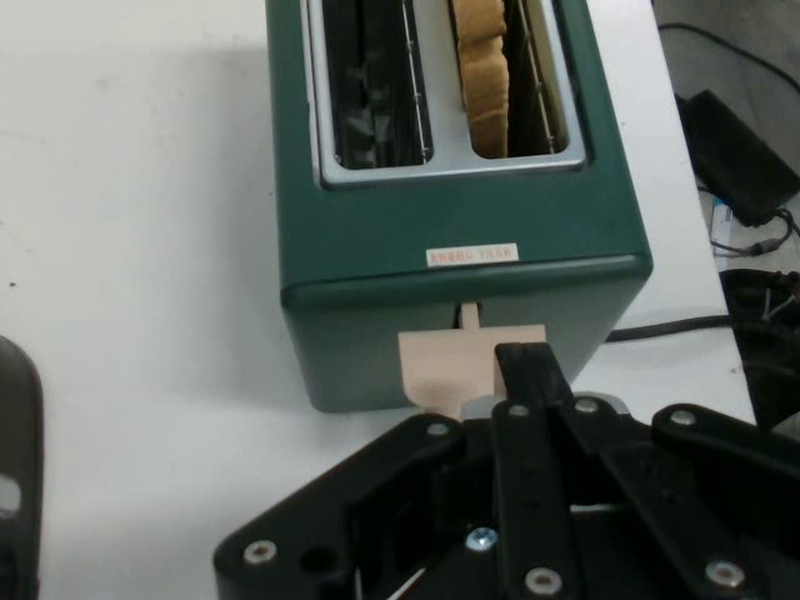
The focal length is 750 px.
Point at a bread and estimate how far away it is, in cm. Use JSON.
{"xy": [481, 113], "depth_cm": 27.2}
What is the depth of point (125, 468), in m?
0.38
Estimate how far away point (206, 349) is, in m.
0.40
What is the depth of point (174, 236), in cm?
42.8
